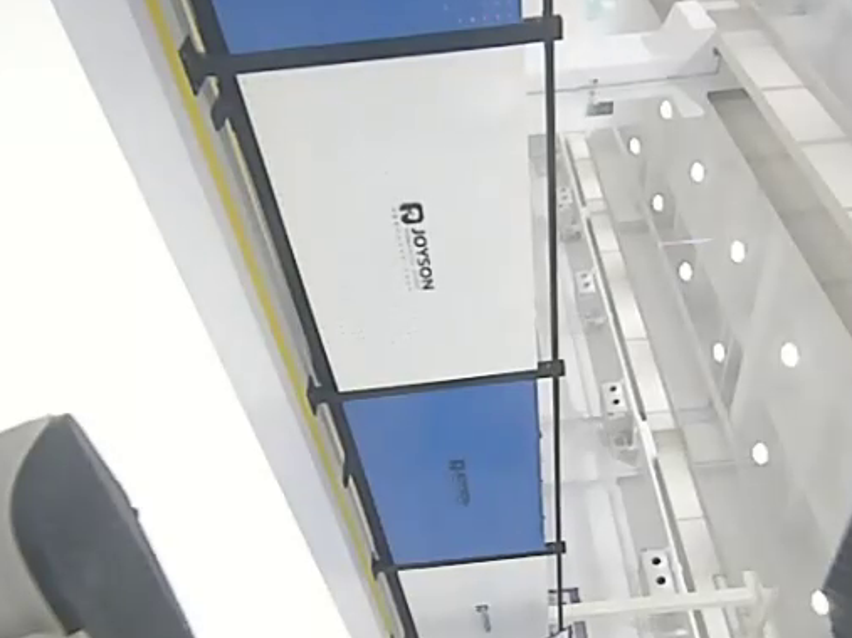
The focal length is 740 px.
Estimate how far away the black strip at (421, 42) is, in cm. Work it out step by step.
Real size ≈ 82.3 cm
Edges: (202, 69), (562, 26)
Size in pixels = √((562 - 202)² + (69 - 26)²) = 363 px
Distance = focal length · real size / size in pixels = 740 · 82.3 / 363 = 167.8 cm
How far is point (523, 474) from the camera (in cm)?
261.9
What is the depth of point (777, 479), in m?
5.16
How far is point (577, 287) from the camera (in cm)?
584.0
